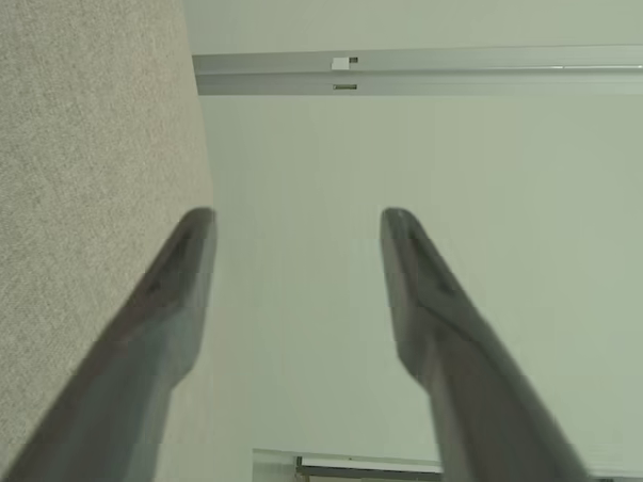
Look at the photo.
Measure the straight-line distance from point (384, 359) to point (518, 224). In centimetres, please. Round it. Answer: around 41 centimetres
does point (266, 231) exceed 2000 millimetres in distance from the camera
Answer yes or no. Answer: no
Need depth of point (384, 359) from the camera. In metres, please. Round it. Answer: around 1.13 metres
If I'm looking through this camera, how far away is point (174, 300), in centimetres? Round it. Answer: around 8 centimetres
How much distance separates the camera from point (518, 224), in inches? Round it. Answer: around 35 inches
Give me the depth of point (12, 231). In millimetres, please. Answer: around 187 millimetres
